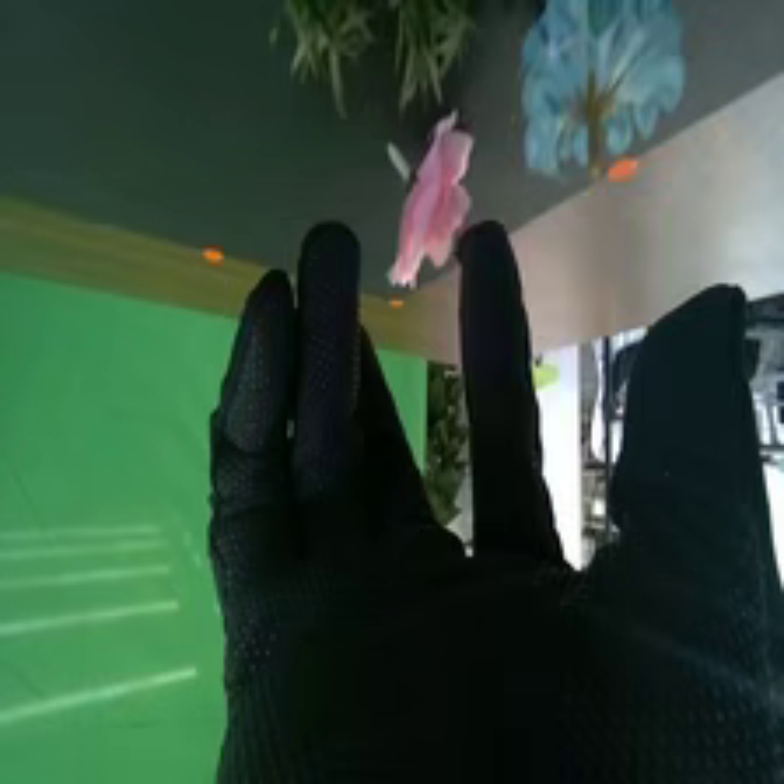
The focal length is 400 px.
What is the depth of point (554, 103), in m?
0.12
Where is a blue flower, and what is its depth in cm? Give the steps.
Location: (600, 75)
Edges: (526, 87), (684, 87)
Size in pixels = 684 − 526 = 158 px
Physical size ≈ 4.3 cm
Depth = focal length × physical size ÷ size in pixels = 400 × 4.3 ÷ 158 = 10.9 cm
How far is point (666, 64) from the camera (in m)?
0.10
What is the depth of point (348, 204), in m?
0.21
